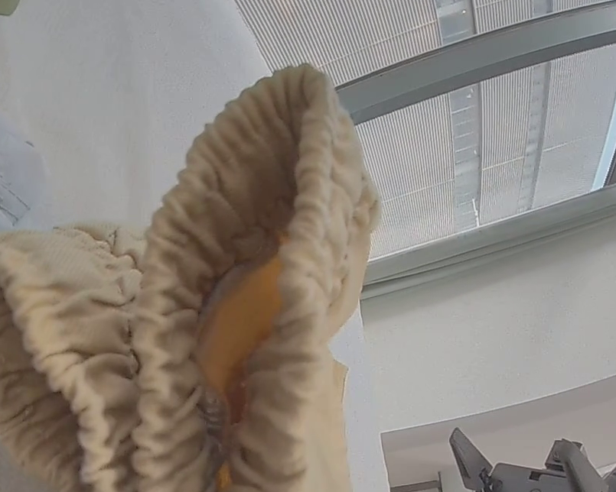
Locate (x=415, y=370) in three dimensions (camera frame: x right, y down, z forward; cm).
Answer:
(57.3, 61.7, 202.5)

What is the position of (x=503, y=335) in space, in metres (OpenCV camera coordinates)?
(1.008, 0.414, 1.986)

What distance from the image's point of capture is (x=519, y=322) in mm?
1985

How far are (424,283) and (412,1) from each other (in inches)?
54.10

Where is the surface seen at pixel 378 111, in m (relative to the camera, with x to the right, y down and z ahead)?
(0.269, -0.488, 1.478)

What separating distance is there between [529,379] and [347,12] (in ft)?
5.795

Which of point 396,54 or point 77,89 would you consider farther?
point 396,54

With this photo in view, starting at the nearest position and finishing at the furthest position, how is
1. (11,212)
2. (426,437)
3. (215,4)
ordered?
(11,212) < (215,4) < (426,437)

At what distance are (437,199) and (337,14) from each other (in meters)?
1.011

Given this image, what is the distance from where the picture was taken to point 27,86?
0.433 feet

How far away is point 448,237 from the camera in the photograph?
6.955 feet

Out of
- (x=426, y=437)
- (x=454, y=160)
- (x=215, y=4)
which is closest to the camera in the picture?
(x=215, y=4)

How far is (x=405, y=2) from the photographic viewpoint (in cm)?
127.5

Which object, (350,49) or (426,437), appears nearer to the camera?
(350,49)

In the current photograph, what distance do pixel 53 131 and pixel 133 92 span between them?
0.094 metres

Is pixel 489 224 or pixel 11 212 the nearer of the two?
pixel 11 212

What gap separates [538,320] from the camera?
1.967 metres

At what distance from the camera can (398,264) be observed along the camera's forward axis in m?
2.121

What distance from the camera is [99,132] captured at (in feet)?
0.564

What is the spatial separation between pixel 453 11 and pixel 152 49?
4.590ft

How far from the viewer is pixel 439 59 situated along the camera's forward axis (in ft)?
4.682

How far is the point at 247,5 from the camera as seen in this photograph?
115.7 centimetres

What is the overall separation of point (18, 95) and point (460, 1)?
5.100 feet
